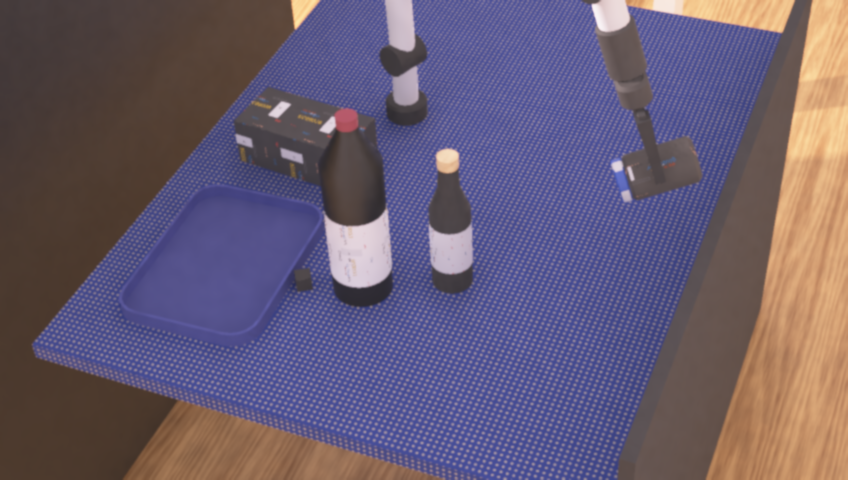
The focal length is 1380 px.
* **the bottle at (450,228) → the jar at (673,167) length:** 0.32 meters
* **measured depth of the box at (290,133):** 2.16 meters
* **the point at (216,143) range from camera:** 2.28 meters
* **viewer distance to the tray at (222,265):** 2.05 meters
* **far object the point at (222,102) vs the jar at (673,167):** The point at (222,102)
